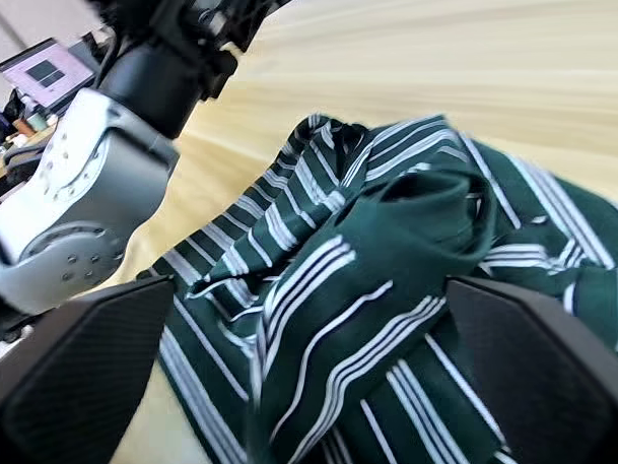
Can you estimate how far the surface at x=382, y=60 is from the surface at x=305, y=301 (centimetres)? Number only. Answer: 32.9
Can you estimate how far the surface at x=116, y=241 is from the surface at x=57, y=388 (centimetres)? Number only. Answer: 14.7
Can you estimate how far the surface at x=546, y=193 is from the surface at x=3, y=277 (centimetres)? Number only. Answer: 27.5
